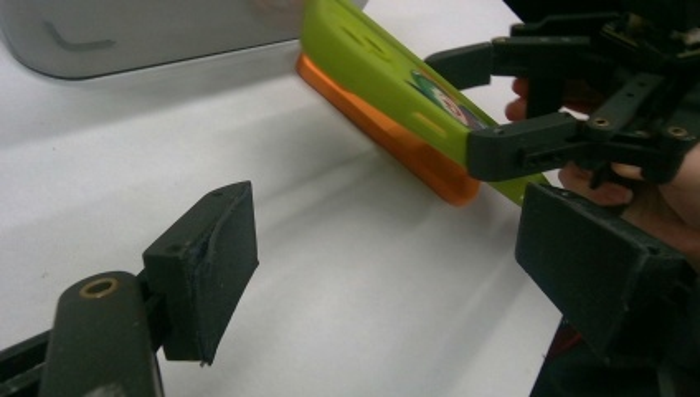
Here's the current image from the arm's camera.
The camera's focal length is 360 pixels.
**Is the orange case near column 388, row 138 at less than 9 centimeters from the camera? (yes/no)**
no

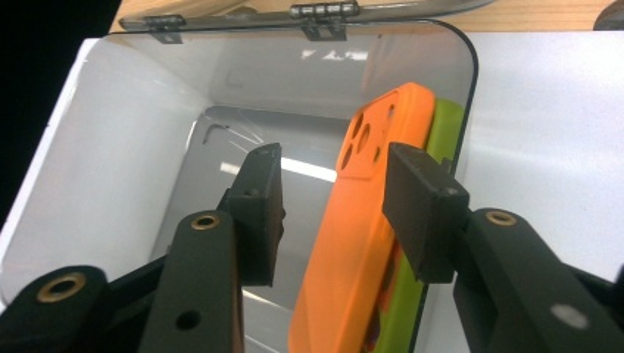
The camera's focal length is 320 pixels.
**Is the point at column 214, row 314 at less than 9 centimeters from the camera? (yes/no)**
yes

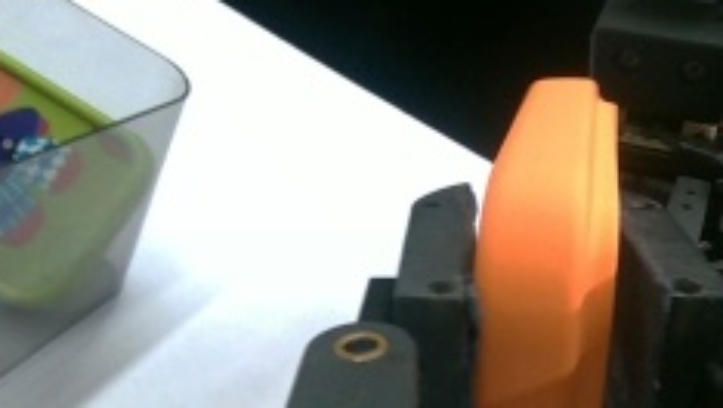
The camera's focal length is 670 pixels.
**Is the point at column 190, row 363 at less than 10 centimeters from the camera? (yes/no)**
no

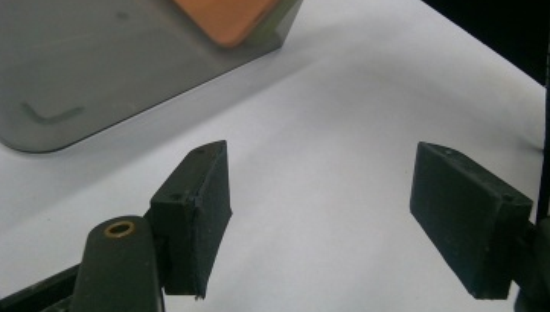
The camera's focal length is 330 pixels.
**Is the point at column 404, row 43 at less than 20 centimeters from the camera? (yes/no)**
no

